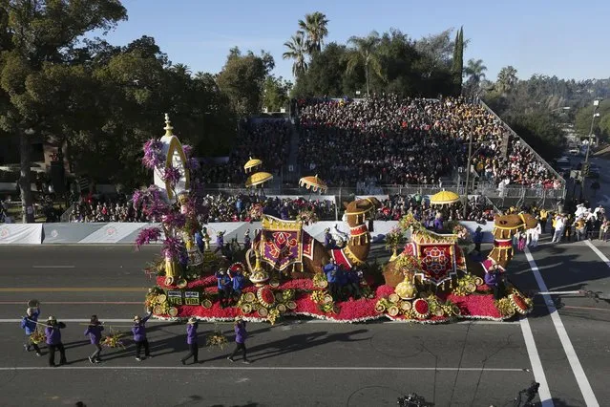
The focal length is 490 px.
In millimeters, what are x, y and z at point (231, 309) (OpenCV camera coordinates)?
(-2196, 3152, 14539)

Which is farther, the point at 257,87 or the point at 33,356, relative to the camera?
the point at 257,87

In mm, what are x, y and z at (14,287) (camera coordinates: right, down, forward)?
(-10279, 2959, 17234)

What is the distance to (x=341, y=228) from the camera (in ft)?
75.6

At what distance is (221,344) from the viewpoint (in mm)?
12648

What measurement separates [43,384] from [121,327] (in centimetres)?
305

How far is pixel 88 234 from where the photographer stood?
2325cm

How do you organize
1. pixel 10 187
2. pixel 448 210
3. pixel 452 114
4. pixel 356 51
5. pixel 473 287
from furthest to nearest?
pixel 356 51
pixel 452 114
pixel 10 187
pixel 448 210
pixel 473 287

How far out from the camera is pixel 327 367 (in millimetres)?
11883

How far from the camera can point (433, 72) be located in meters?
59.7

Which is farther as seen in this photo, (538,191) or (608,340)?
(538,191)

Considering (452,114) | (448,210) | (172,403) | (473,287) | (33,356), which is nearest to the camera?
(172,403)

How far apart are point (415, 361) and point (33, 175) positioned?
3159 centimetres

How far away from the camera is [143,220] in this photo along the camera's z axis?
24438 millimetres

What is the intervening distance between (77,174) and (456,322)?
974 inches

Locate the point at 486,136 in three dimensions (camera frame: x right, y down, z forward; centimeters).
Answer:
(1429, -530, 3834)

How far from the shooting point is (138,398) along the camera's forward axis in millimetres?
10555

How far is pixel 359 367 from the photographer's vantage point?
11.9 m

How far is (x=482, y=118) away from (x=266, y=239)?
1252 inches

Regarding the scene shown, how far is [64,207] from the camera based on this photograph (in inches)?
1182

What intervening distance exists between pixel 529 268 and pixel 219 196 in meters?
15.7

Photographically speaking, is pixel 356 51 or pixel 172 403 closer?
pixel 172 403

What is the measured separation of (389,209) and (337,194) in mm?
3968
